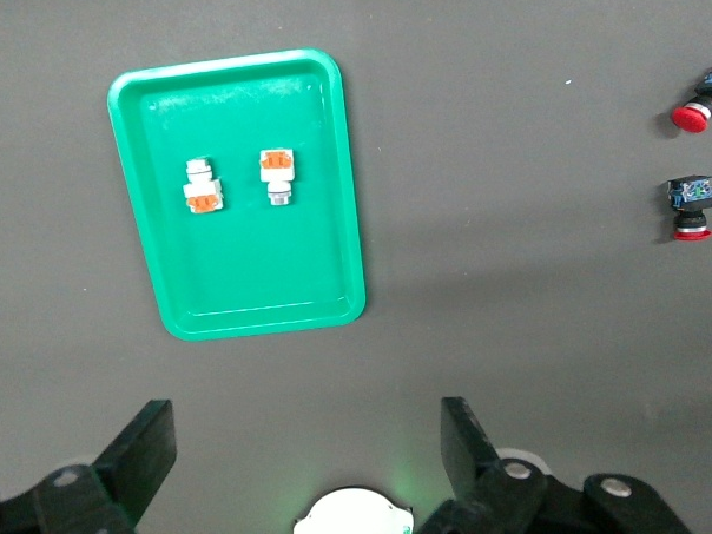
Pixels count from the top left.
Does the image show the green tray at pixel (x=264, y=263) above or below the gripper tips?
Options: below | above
above
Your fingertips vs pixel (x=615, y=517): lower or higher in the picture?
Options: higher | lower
higher
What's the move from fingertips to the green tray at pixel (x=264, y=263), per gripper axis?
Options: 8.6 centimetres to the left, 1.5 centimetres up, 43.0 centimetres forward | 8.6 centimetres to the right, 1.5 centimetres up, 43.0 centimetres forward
8.6 centimetres to the left, 1.5 centimetres up, 43.0 centimetres forward
